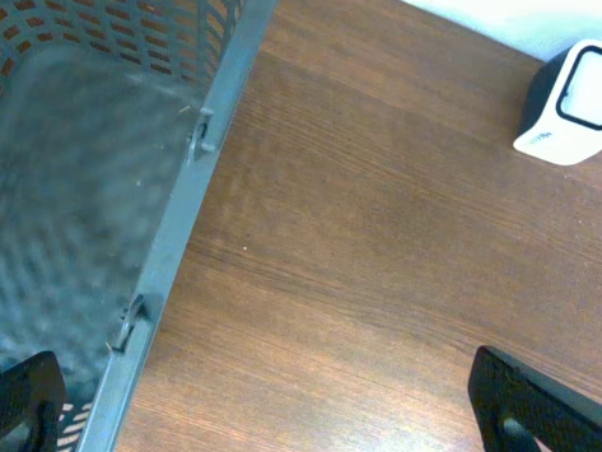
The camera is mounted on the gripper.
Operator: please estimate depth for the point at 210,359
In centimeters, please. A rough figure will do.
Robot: 46 centimeters.
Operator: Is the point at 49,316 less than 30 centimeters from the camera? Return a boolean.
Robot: False
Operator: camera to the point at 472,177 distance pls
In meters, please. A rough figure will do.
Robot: 0.55 meters.
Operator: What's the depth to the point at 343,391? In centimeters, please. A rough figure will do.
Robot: 49 centimeters.
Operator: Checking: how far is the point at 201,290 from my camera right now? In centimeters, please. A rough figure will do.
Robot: 47 centimeters.
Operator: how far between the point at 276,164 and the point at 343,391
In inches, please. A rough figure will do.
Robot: 11 inches.
